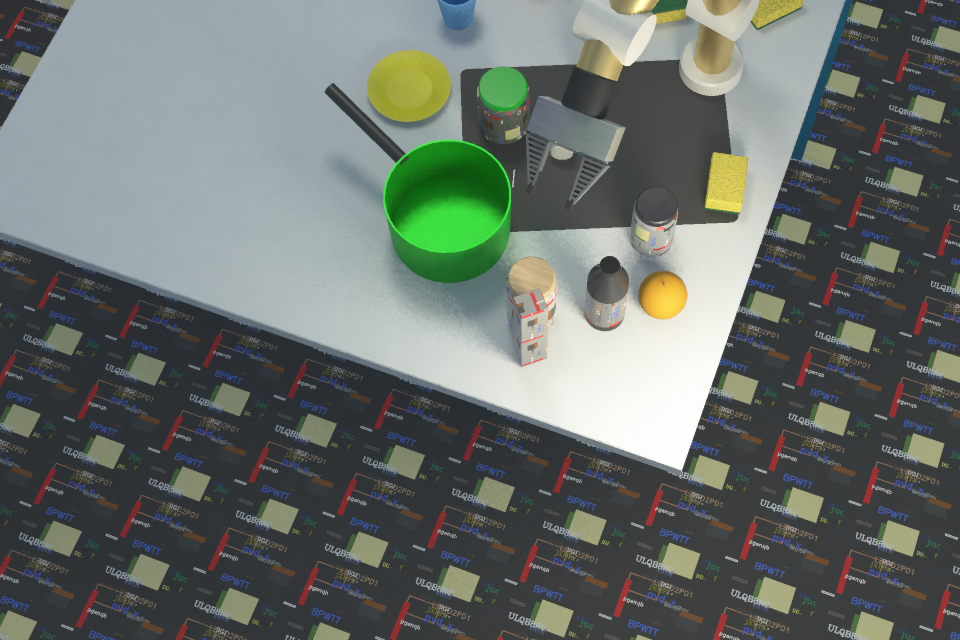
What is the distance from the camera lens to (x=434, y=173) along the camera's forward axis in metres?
2.578

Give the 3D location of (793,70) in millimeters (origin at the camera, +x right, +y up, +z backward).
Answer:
(530, 422, -2665)

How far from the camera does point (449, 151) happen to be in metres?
2.522

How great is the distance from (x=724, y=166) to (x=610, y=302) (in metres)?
0.345

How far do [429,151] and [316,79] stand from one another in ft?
0.975

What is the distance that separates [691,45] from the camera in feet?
8.690

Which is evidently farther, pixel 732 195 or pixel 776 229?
pixel 776 229

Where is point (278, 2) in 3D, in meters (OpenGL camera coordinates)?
(-0.352, 0.554, -2.750)

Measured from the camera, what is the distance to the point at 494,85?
253.3 cm

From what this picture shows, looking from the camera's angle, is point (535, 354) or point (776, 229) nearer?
point (535, 354)

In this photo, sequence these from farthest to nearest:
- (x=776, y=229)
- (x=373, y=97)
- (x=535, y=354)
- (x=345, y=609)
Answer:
(x=776, y=229)
(x=345, y=609)
(x=373, y=97)
(x=535, y=354)

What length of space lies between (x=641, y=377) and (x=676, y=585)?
72.9 cm

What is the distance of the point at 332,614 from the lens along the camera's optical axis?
9.925 ft

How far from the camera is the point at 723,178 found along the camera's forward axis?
254.5cm

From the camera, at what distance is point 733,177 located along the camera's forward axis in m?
2.545

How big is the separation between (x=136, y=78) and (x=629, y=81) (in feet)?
2.758

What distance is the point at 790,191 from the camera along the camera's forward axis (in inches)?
132.57
